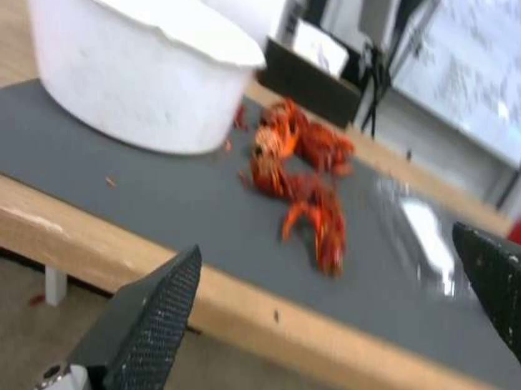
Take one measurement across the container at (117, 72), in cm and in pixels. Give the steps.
Actual span ≈ 19.0 cm
Endpoints: (39, 72), (252, 72)
Apparent span = 252 − 39 = 213 px
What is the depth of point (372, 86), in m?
2.243
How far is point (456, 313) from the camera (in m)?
0.336
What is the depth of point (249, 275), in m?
0.232
